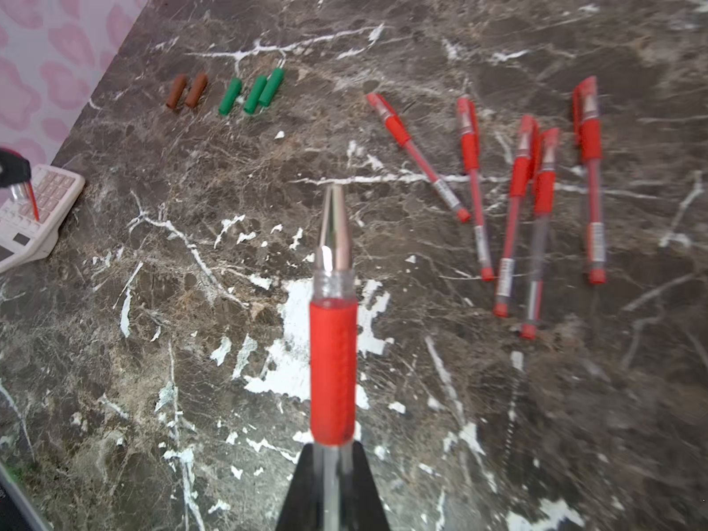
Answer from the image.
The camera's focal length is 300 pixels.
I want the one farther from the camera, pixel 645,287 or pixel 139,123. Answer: Pixel 139,123 is deeper.
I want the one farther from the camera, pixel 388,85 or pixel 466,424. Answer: Pixel 388,85 is deeper.
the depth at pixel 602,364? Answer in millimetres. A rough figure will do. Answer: That's 199 millimetres.
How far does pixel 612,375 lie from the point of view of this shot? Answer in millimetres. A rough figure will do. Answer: Approximately 196 millimetres.
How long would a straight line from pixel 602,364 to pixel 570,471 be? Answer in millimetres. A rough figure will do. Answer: That's roughly 63 millimetres.
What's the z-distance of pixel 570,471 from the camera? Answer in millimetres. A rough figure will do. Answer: Roughly 188 millimetres.
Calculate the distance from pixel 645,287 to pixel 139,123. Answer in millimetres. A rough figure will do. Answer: My estimate is 540 millimetres.
